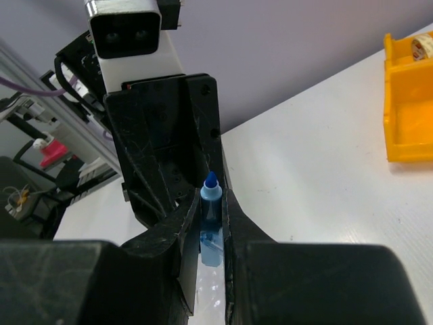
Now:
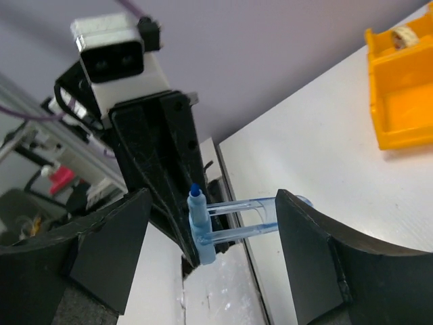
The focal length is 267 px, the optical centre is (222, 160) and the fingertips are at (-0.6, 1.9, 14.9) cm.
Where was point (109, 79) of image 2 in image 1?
[118, 56]
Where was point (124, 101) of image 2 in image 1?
[132, 80]
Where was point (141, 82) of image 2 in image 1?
[153, 62]
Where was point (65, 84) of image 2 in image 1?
[66, 59]
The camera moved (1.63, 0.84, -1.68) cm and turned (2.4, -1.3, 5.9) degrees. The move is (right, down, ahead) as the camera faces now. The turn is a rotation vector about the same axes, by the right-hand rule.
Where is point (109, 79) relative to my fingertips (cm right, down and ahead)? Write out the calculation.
Match in image 1: (118, 56)
Lens distortion: small
With the camera's turn undone = (118, 56) rotated by (-2.4, 1.3, -5.9) degrees = (117, 80)
Shift in x = 117 - 109 = 8 px, too small to triangulate
Depth by eye ≈ 19.6 cm
Right of the camera = (x - centre x) · depth / focal length = (109 - 222) · 19.6 / 267 = -8.3 cm
Down from the camera = (y - centre y) · depth / focal length = (79 - 160) · 19.6 / 267 = -5.9 cm
From the fingertips = (right, down, depth) - fingertips = (-8.3, -5.9, 19.6) - (-0.6, 1.9, 14.9) = (-7.7, -7.8, 4.7) cm
Between the fingers? no
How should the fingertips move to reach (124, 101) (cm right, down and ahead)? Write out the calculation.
Match in image 1: (132, 80)
Lens distortion: small
With the camera's turn undone = (132, 80) rotated by (-2.4, 1.3, -5.9) degrees = (133, 102)
Shift in x = 133 - 124 = 9 px, too small to triangulate
Depth by eye ≈ 20.5 cm
Right of the camera = (x - centre x) · depth / focal length = (124 - 222) · 20.5 / 267 = -7.5 cm
Down from the camera = (y - centre y) · depth / focal length = (101 - 160) · 20.5 / 267 = -4.5 cm
From the fingertips = (right, down, depth) - fingertips = (-7.5, -4.5, 20.5) - (-0.6, 1.9, 14.9) = (-6.9, -6.4, 5.6) cm
Between the fingers? no
